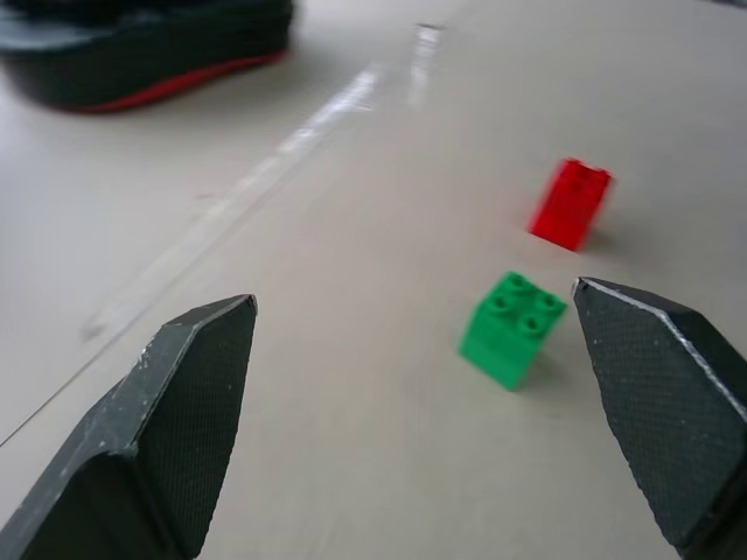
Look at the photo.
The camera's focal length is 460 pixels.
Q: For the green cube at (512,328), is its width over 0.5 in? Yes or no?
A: Yes.
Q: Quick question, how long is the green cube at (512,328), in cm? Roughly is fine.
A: 5 cm.
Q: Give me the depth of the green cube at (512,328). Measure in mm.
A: 191 mm.
